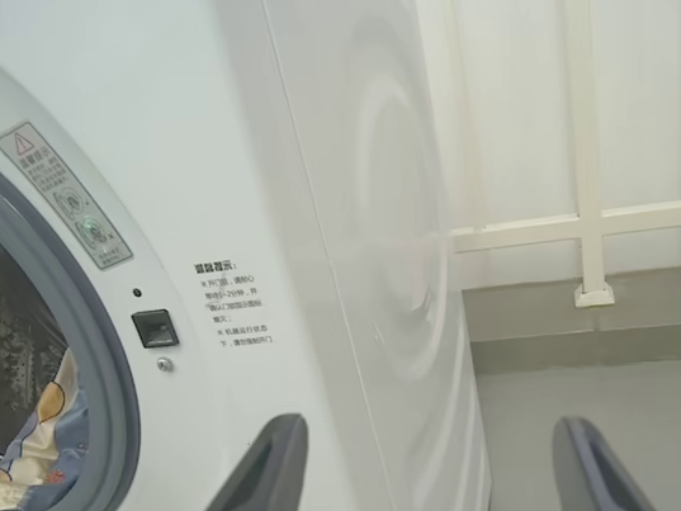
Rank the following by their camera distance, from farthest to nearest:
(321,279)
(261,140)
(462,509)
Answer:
(462,509)
(321,279)
(261,140)

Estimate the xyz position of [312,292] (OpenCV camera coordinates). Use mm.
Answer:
(-14, 20, 334)

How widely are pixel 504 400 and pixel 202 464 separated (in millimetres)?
789

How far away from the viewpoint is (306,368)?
1.068 ft

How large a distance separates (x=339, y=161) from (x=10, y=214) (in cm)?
18.3

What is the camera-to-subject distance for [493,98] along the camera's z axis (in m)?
1.217

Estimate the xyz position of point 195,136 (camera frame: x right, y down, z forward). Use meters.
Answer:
(-0.063, -0.051, 0.301)

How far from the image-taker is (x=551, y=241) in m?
1.292

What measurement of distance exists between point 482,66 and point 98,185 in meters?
0.994

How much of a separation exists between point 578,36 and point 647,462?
72.5 centimetres

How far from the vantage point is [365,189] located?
437 millimetres

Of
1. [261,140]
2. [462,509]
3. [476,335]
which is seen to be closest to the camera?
[261,140]

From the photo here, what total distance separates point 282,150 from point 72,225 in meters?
0.126

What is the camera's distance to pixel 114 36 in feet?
0.979

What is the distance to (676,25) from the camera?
3.594 feet

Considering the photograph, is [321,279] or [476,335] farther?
[476,335]

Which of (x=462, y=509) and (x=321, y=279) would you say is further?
(x=462, y=509)

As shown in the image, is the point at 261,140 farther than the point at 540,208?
No

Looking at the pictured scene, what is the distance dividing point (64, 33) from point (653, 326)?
102.5cm

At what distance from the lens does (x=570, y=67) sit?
3.740ft

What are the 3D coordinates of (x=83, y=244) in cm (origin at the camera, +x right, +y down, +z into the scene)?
(-13.8, -0.4, 36.2)

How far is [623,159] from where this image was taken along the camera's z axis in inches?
46.43

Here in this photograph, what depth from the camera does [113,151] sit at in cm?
31.6
